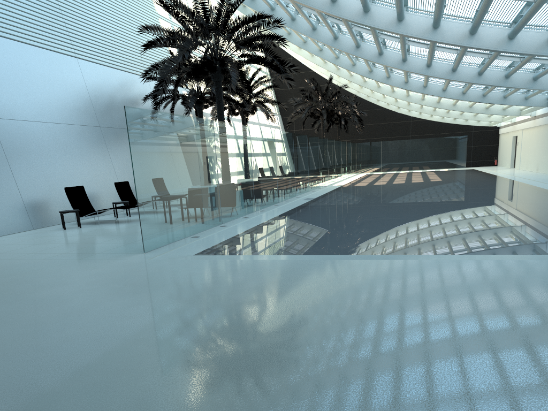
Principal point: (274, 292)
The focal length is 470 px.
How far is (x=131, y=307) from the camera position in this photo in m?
5.46

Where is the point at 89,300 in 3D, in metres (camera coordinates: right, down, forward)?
(-2.34, 0.10, 5.89)

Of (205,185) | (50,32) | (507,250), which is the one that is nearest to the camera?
(507,250)

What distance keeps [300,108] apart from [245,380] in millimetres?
31797

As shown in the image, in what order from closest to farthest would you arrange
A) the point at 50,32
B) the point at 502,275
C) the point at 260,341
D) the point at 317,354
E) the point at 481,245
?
1. the point at 317,354
2. the point at 260,341
3. the point at 502,275
4. the point at 481,245
5. the point at 50,32

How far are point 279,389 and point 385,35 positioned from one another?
15744mm

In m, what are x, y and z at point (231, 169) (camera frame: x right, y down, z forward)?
(-1.20, -3.44, 13.11)

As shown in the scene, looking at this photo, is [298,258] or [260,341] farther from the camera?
[298,258]

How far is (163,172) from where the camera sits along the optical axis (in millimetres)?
9537

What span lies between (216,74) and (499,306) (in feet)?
42.1

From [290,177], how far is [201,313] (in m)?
15.3

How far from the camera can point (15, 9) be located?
15.0m

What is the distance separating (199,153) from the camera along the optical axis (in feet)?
36.6

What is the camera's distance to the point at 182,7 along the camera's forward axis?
13.3m

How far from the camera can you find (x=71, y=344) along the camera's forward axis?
4420 mm

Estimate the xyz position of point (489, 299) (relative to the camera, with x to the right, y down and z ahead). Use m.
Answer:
(2.31, 0.08, 4.98)

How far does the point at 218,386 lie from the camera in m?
3.40

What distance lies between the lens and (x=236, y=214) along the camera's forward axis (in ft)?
44.4

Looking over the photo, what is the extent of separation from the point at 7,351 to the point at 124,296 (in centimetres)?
181

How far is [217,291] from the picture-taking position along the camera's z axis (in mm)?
5930

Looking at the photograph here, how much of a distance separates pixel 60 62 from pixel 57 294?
13.9m

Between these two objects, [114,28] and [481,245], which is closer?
[481,245]

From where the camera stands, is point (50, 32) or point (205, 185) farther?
point (50, 32)
